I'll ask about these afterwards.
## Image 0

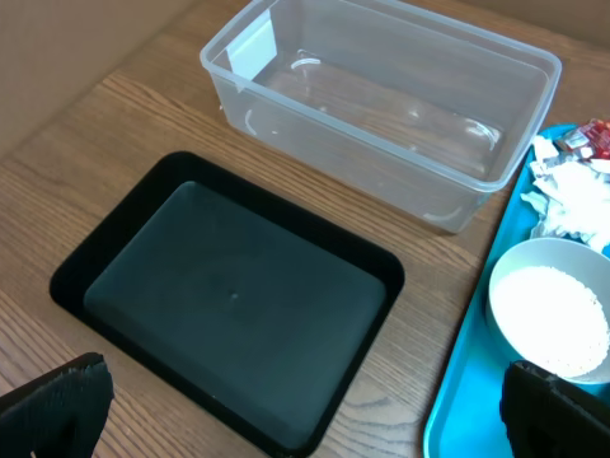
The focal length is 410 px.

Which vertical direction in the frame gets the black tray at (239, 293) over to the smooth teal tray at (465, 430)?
down

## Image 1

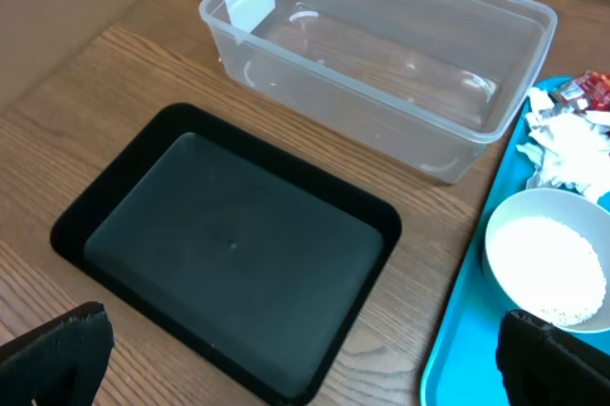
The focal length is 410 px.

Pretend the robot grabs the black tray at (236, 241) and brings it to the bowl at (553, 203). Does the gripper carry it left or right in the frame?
right

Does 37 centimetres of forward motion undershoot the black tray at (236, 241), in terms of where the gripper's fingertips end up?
No.

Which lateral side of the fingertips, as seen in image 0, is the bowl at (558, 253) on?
right

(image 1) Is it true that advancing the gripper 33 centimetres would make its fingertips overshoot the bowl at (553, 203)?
Yes.

